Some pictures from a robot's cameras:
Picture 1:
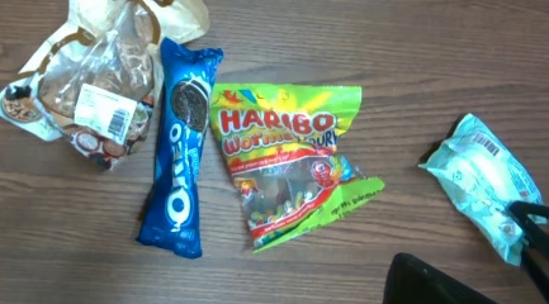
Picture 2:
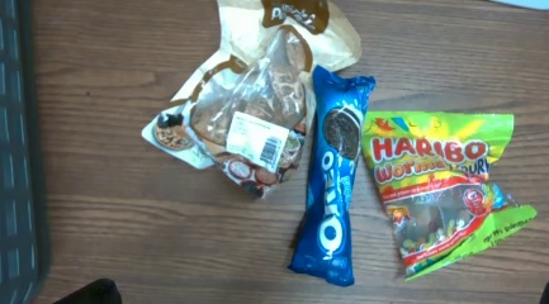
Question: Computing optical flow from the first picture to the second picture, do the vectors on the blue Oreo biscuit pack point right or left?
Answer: Right.

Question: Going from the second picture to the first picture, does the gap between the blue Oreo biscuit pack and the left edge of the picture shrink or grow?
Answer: Shrink.

